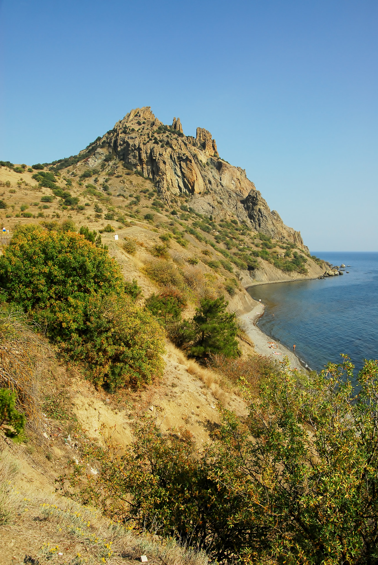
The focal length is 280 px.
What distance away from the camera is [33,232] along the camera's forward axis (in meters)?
13.2

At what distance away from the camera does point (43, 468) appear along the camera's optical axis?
252 inches

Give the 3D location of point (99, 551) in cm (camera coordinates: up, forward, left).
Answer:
(-388, 398, 130)

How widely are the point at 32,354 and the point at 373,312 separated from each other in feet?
173

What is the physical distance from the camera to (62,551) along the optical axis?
3.71 meters

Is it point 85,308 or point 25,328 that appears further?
point 85,308

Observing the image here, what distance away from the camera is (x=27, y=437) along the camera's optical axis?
6.39 meters

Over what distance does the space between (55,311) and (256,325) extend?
33357 mm

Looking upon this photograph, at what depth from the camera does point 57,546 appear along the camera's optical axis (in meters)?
3.75

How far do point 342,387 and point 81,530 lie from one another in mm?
5199

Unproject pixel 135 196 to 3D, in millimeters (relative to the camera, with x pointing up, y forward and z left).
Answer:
(23925, 76375, 14853)

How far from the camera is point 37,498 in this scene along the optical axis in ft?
15.7

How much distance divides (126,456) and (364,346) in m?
32.2

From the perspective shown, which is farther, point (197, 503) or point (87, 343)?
point (87, 343)

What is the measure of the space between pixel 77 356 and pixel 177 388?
16.2 ft

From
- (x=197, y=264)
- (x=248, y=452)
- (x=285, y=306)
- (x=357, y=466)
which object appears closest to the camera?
(x=357, y=466)

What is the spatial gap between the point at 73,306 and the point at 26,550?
8.29m

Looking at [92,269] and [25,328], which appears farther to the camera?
[92,269]

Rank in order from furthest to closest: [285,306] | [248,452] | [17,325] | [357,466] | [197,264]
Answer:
[285,306] > [197,264] > [17,325] > [248,452] > [357,466]

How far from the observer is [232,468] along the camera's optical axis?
5324 mm

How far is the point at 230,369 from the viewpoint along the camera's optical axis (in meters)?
17.3

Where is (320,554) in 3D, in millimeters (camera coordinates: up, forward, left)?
(-3853, 3904, -1863)

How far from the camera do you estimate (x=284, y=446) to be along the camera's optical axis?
489 centimetres
